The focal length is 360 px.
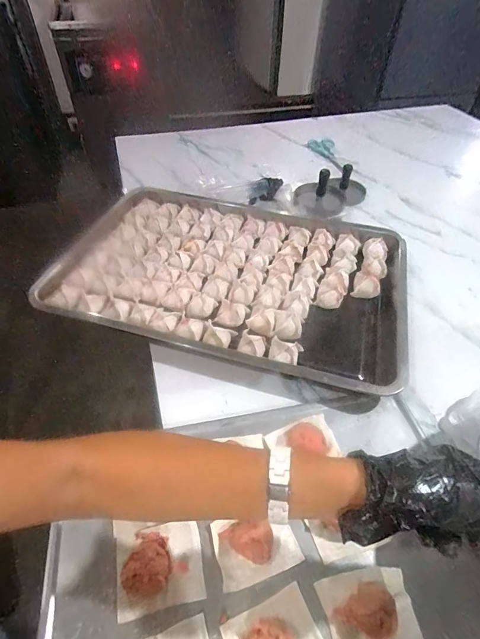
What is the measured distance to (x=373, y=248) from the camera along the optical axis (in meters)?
0.682

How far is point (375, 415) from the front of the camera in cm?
49.0

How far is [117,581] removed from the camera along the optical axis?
35.6 centimetres

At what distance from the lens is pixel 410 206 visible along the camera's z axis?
0.846 meters

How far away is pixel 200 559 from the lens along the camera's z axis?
14.72 inches

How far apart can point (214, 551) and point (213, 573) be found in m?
0.018

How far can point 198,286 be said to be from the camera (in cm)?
62.5

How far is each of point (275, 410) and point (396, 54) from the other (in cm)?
214.5

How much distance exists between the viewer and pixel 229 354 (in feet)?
1.687

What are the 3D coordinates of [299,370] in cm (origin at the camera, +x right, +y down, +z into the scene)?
(8.2, 6.9, 49.2)

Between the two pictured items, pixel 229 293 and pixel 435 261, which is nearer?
pixel 229 293

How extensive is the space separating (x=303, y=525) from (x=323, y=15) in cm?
254.1

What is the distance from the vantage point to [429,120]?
118.6cm

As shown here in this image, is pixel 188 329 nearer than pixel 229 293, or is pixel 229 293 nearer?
pixel 188 329

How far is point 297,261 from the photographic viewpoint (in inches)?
26.95

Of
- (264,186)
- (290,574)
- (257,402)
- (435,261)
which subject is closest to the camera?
(290,574)

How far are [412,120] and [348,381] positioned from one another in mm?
1091

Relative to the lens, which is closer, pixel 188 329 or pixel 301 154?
pixel 188 329

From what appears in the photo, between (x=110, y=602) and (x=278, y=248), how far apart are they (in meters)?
0.576

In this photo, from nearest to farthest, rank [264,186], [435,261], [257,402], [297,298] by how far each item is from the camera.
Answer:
[257,402] → [297,298] → [435,261] → [264,186]

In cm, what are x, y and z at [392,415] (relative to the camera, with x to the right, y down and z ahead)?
(20.8, 13.1, 49.0)

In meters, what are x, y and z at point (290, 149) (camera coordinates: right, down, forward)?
(0.148, -0.497, 1.050)

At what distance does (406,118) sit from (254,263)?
0.922 metres
